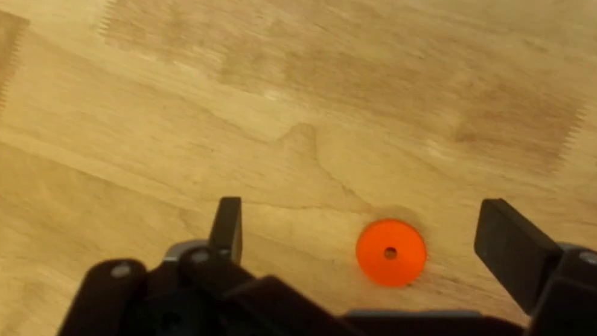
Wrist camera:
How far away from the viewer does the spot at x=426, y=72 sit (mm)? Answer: 246 millimeters
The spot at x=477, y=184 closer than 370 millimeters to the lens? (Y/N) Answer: Y
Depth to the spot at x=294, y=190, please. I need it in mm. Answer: 255 millimeters
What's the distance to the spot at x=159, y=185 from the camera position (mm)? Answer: 261 millimeters
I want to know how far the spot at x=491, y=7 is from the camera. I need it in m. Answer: 0.243 meters
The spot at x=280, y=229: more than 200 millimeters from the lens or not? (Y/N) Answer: Y
